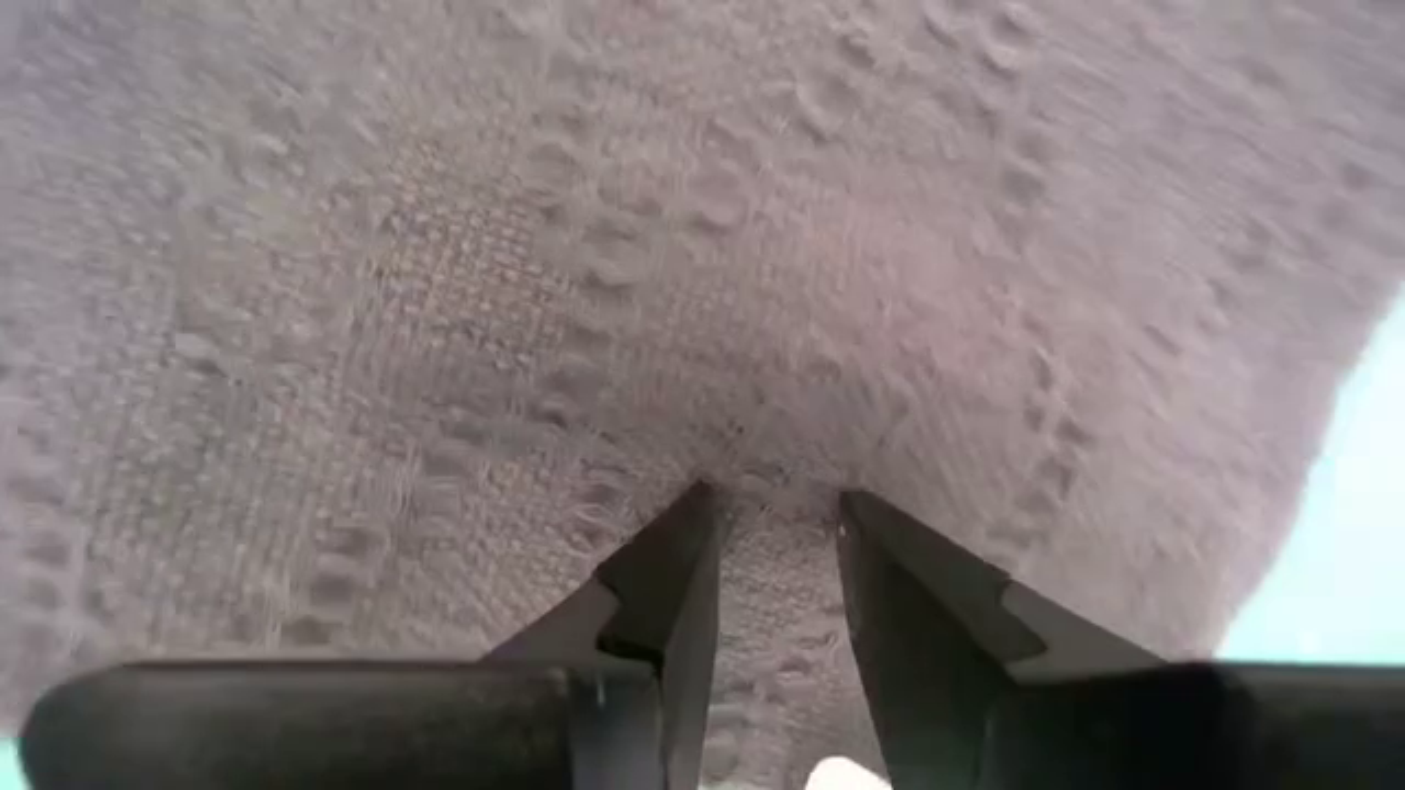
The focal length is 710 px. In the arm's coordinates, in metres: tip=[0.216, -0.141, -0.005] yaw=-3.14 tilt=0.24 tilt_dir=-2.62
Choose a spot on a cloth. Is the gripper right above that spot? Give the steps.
Cloth: at (769, 551)
Going straight down, the gripper lands at: (769, 516)
Offset right in the image ≈ 0.000 m
Offset up in the image ≈ -0.006 m
Image right, in the arm's axes = (cos(yaw), sin(yaw)) = (cos(-3.14), sin(-3.14)) = (-1.000, -0.002)
Image up, in the arm's axes = (-sin(yaw), cos(yaw)) = (0.002, -1.000)
Move = offset right × image right + offset up × image up = 0.000 × (-1.000, -0.002) + (-0.006) × (0.002, -1.000) = (0.000, 0.006) m
New position = tip + move = (0.216, -0.141) + (0.000, 0.006) = (0.216, -0.135) m
Distance to move = √(0.000² + 0.006²) = 0.006 m
Lined up (within 0.02 m)? 0.006 < 0.02, so yes
